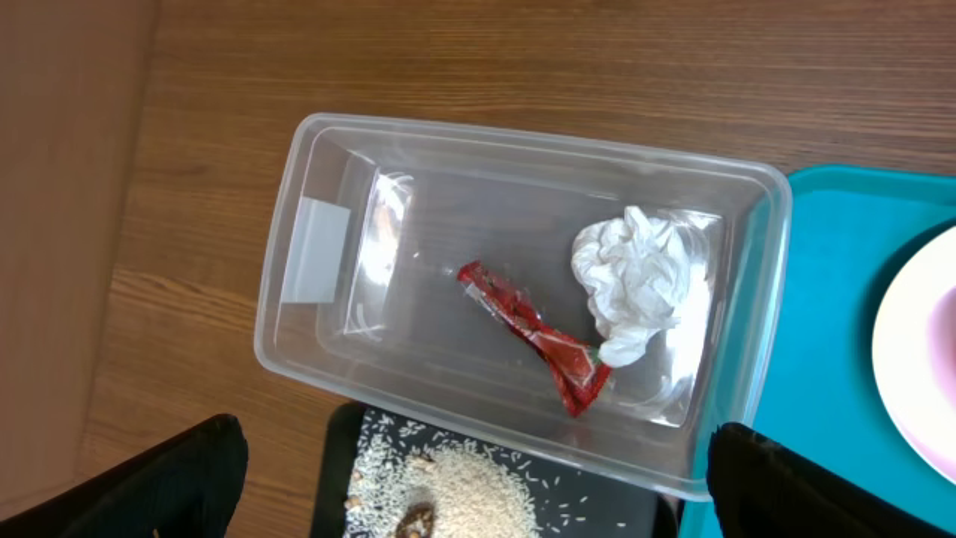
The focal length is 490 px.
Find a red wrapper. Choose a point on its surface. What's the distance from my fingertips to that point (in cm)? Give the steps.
Where the fingertips would meet: at (475, 442), depth ≈ 9.5 cm
Red wrapper: at (578, 372), depth ≈ 35.3 cm
Forward = object depth - fingertip depth = 35.3 - 9.5 = 25.8 cm
Right of the fingertips ≈ 7.3 cm
Down from the fingertips ≈ 4.1 cm
Straight-line distance = sqrt(forward^2 + right^2 + down^2) = sqrt(25.8^2 + 7.3^2 + 4.1^2) = 27.1 cm
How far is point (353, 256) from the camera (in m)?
0.425
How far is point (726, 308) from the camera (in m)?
0.338
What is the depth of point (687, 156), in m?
0.265
